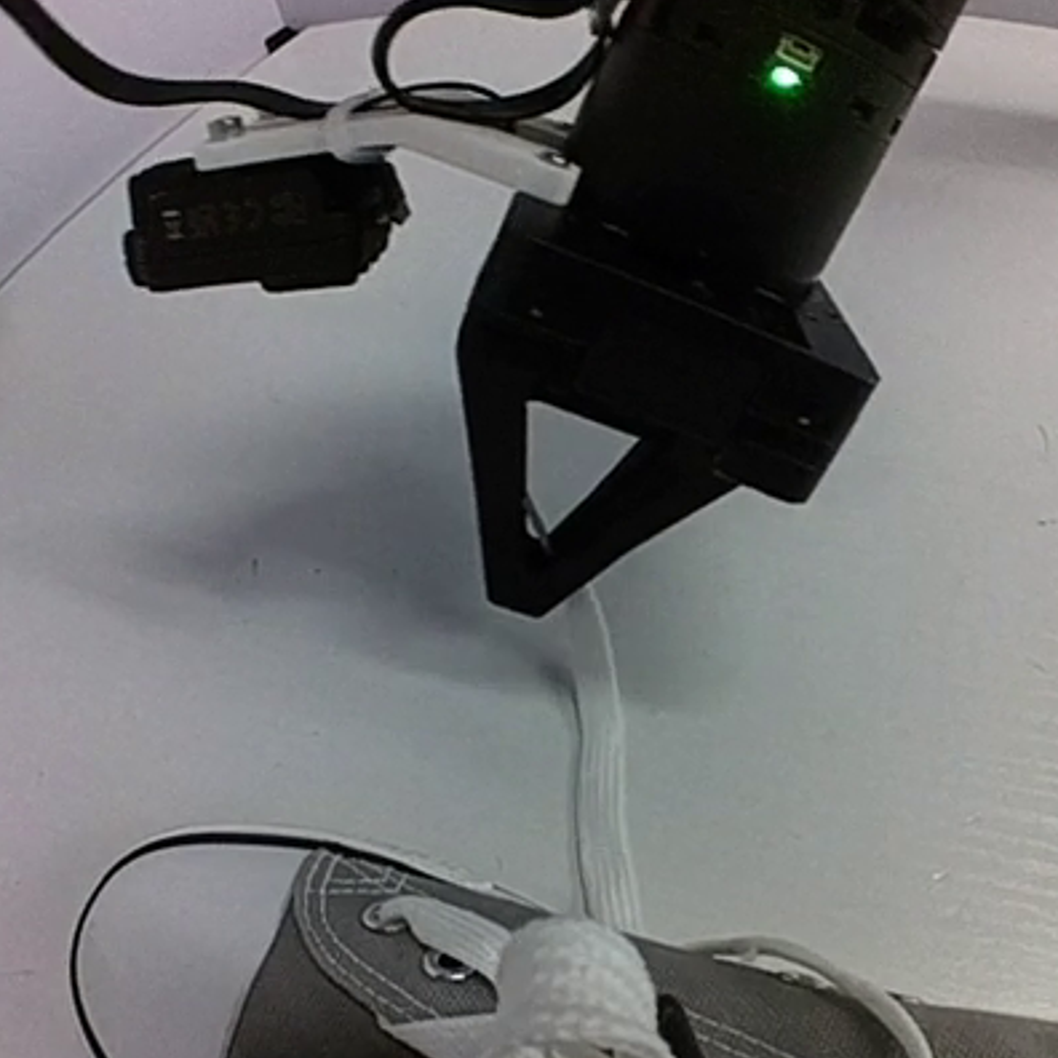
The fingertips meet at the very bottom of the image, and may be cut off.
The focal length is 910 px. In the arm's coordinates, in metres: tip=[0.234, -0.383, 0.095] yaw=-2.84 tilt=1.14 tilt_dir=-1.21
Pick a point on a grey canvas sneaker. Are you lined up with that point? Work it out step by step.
Grey canvas sneaker: at (356, 1035)
Spot straight below the gripper: (628, 1023)
Error right in the image ≈ -0.053 m
Error up in the image ≈ 0.006 m
Image right, in the arm's axes = (cos(yaw), sin(yaw)) = (cos(-2.84), sin(-2.84)) = (-0.955, -0.297)
Image up, in the arm's axes = (-sin(yaw), cos(yaw)) = (0.297, -0.955)
Move = error right × image right + error up × image up = -0.053 × (-0.955, -0.297) + 0.006 × (0.297, -0.955) = (0.052, 0.010) m
Goal = tip + move = (0.234, -0.383) + (0.052, 0.010) = (0.286, -0.373) m
Distance to move = √(0.052² + 0.010²) = 0.053 m
Lined up (within 0.02 m)? 0.053 ≥ 0.02, so no
